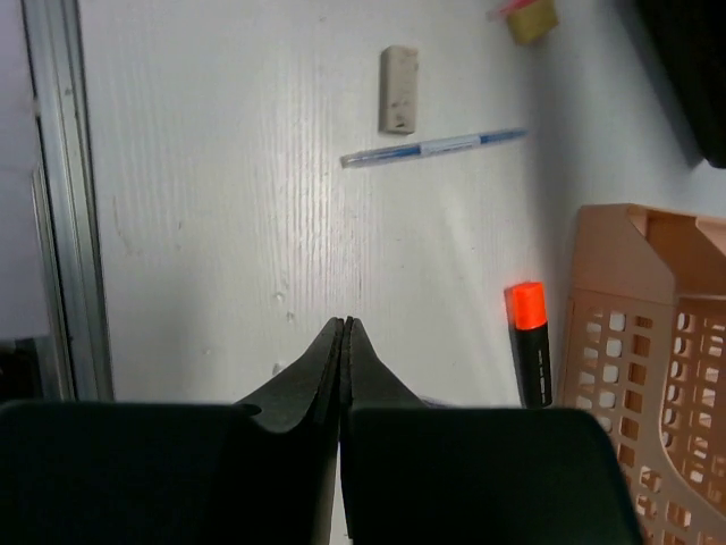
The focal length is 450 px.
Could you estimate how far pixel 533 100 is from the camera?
0.339 m

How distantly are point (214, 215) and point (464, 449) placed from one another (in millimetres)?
261

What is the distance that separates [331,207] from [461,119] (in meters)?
0.116

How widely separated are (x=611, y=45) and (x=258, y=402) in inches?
16.36

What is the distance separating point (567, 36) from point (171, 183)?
31.4 cm

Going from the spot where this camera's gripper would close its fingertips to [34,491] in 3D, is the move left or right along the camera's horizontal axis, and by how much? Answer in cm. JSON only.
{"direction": "left", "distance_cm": 1.6}

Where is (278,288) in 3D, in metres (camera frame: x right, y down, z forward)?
(-0.055, 0.006, 0.287)

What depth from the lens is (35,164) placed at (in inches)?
9.03

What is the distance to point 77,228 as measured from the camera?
0.803ft

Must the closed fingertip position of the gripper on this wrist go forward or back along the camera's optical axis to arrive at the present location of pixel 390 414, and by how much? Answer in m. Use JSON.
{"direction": "back", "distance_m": 0.116}

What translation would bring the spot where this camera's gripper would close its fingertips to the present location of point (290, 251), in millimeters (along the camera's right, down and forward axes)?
(-40, -35, 138)

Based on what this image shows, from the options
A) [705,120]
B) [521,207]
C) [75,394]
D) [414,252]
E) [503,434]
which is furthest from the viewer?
[705,120]

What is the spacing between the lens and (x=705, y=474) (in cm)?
35.5

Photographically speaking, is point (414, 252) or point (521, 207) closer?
point (414, 252)

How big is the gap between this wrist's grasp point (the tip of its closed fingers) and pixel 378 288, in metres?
0.163

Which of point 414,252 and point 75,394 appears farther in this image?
point 414,252

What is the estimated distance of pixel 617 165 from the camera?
14.78 inches

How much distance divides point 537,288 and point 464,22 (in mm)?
202

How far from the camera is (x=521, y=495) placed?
0.030 meters

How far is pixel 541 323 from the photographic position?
346 millimetres

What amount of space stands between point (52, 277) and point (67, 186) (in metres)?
0.050

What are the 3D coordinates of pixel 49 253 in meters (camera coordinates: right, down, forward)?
(-0.171, -0.014, 0.239)

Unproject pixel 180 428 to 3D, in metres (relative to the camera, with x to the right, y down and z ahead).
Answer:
(-0.014, 0.011, 0.033)

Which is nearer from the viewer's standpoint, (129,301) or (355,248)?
(129,301)

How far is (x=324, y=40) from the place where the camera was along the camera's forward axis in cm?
28.0

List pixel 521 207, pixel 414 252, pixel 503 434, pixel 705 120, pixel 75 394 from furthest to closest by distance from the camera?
pixel 705 120, pixel 521 207, pixel 414 252, pixel 75 394, pixel 503 434

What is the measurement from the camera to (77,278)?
0.247 m
